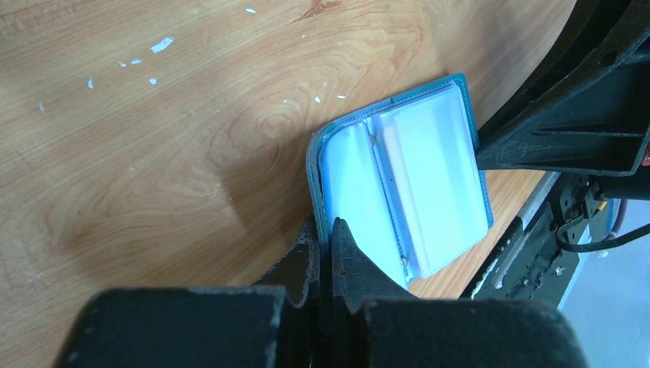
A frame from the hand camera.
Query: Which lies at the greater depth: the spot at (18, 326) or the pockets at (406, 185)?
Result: The pockets at (406, 185).
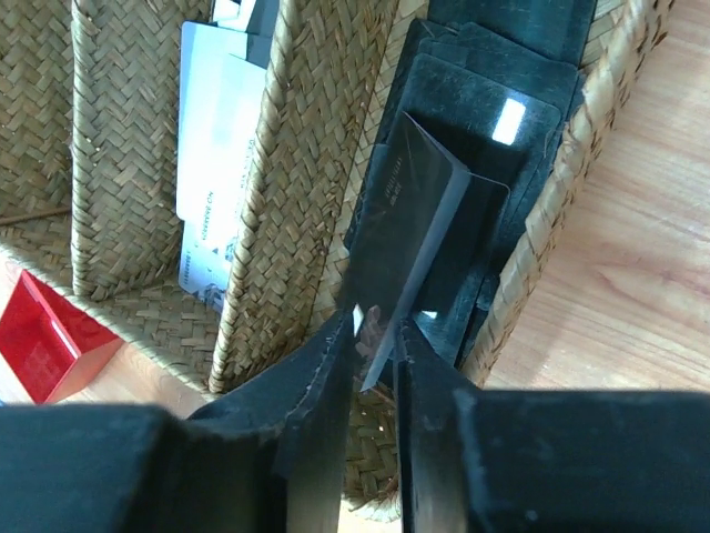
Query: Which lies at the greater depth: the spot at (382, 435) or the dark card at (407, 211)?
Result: The spot at (382, 435).
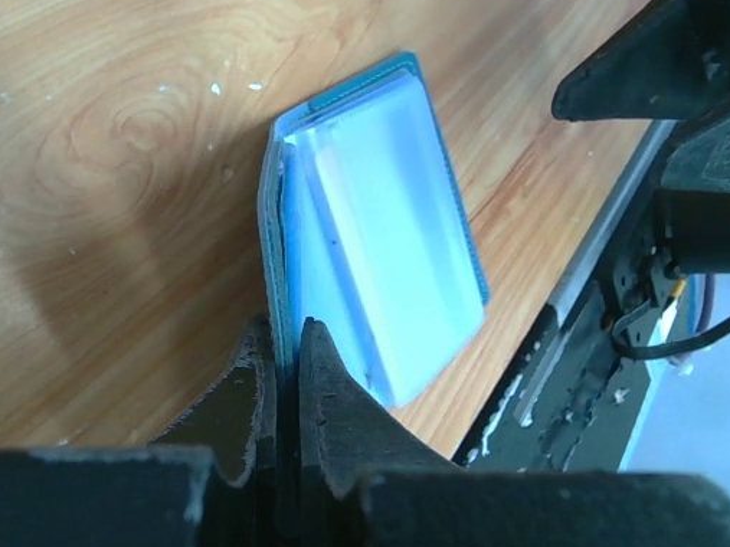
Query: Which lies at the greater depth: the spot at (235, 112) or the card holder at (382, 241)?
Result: The card holder at (382, 241).
